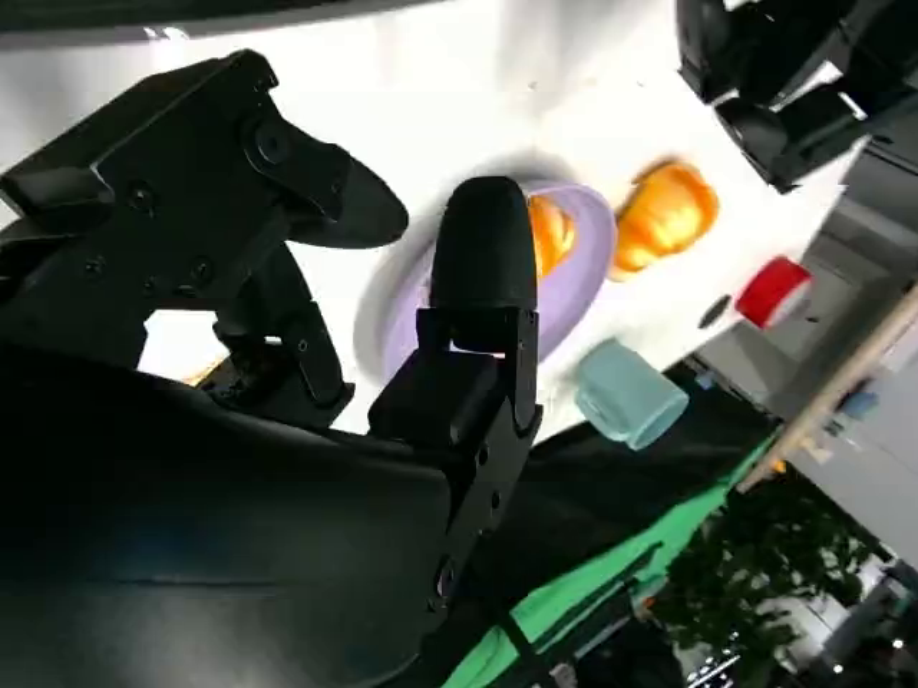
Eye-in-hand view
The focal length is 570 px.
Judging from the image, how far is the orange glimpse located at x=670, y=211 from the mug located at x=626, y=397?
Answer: About 8in.
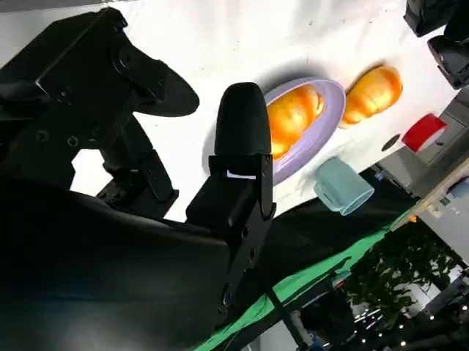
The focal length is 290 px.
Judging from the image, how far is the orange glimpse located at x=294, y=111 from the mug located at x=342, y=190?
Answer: About 11in.
